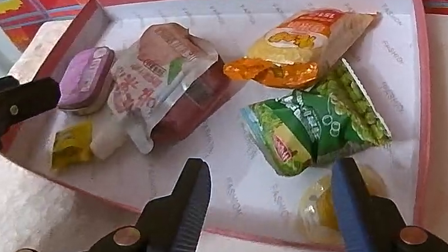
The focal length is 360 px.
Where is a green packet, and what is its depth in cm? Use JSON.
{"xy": [325, 121], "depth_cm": 16.3}
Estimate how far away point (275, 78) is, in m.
0.18
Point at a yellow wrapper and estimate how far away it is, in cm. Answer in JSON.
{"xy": [299, 50], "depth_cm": 17.9}
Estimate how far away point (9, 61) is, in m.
0.52
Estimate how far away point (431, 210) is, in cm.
15.5
